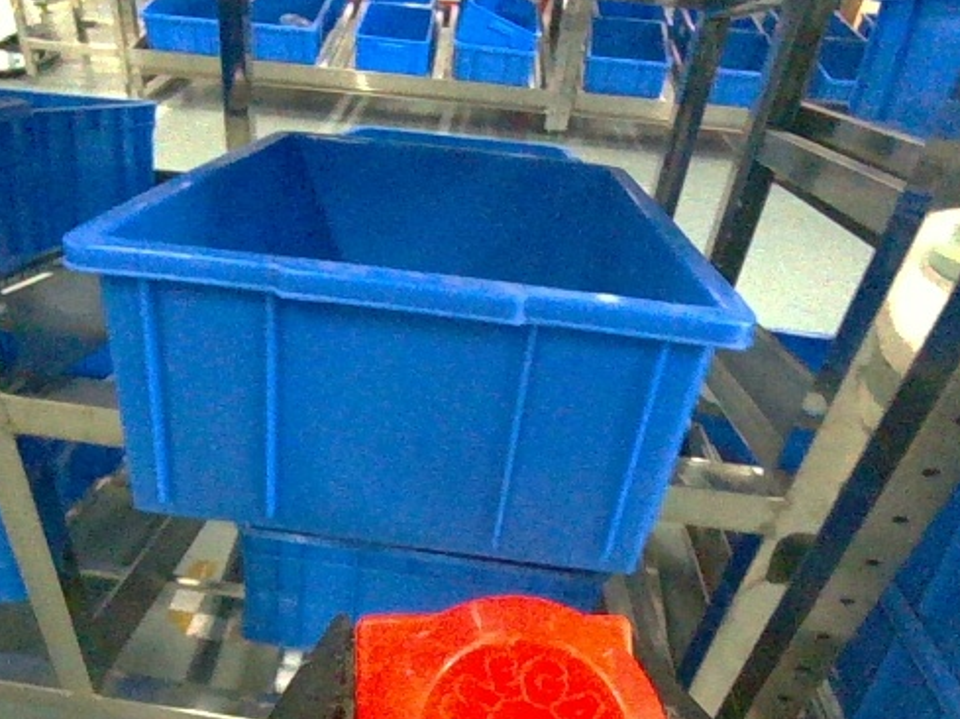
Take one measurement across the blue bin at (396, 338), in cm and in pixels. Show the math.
True size ≈ 32.4 cm
Edges: (105, 299), (704, 380)
Apparent size = sqrt((704 - 105)^2 + (380 - 299)^2) = 604 px
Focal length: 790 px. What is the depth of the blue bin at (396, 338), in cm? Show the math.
Depth = focal length * true size / apparent size = 790 * 32.4 / 604 = 42.4 cm
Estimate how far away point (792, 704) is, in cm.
81.6
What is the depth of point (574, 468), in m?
0.44
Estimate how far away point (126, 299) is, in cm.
41.9
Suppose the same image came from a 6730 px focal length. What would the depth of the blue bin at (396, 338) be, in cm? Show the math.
Depth = focal length * true size / apparent size = 6730 * 32.4 / 604 = 361.0 cm
